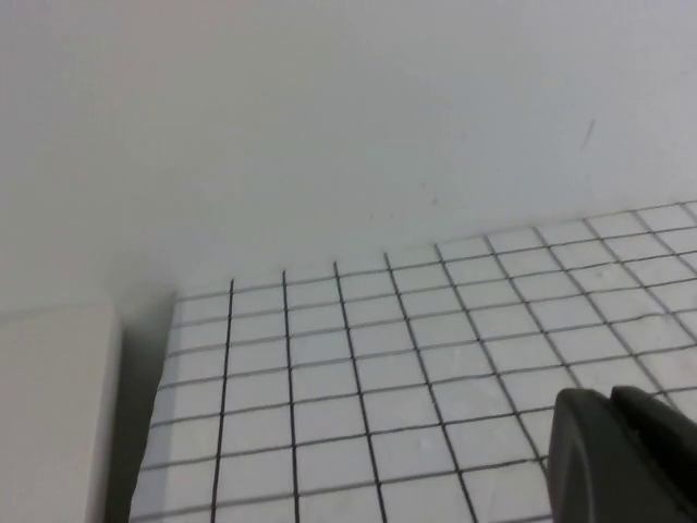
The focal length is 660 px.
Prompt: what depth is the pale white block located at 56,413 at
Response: Approximately 0.487 meters.

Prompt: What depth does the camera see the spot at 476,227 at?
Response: Approximately 0.633 meters.

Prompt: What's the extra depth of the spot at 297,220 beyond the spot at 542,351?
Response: Approximately 0.108 meters.

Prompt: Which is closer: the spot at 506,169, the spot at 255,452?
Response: The spot at 255,452.

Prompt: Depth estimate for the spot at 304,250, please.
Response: Approximately 0.613 meters.

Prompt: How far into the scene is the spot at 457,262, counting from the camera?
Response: Approximately 0.603 meters.

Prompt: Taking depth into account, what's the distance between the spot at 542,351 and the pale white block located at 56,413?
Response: Approximately 0.360 meters.

